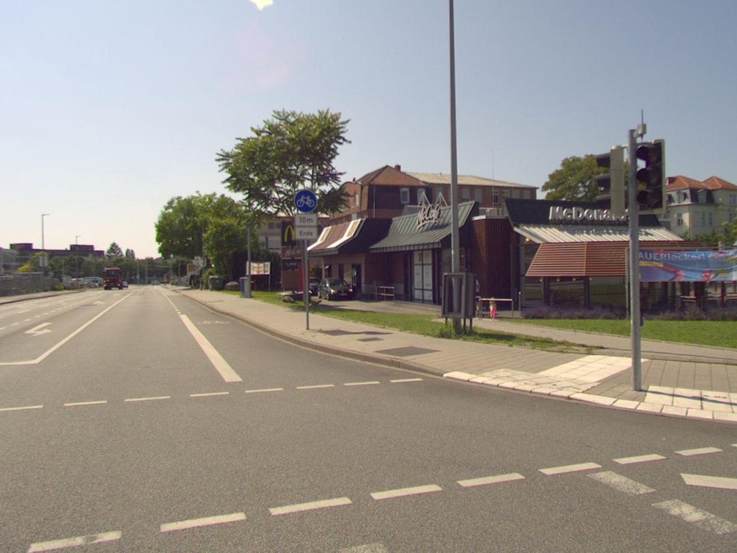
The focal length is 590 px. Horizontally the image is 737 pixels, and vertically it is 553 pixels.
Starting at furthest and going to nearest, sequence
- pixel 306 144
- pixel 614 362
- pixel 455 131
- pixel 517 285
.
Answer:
pixel 517 285 → pixel 306 144 → pixel 455 131 → pixel 614 362

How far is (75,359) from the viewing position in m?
10.5

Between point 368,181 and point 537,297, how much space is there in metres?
48.9

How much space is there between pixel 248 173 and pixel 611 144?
19.0 metres

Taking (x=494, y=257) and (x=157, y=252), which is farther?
(x=157, y=252)

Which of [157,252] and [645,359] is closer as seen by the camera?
[645,359]

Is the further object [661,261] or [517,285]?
[517,285]

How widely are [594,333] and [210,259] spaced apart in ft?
169

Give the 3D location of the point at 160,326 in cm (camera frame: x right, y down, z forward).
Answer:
(-625, 146, 1779)

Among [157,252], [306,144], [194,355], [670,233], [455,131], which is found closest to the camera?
[194,355]

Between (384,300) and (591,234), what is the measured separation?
1322cm

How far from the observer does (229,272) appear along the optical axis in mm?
59319

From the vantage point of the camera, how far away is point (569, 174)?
222 ft

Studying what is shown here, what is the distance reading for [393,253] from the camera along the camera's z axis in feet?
129

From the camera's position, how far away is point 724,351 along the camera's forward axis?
31.2ft

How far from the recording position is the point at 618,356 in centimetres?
932

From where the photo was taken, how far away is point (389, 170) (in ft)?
261

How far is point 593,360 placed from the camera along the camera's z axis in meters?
9.02

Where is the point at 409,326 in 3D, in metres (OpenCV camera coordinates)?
(1.00, 1.17, 14.08)

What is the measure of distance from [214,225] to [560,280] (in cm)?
3922

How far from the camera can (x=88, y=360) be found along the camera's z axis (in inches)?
416

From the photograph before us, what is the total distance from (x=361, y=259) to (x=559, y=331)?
26899mm

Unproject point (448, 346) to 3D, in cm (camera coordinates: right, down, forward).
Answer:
(147, 123, 1077)
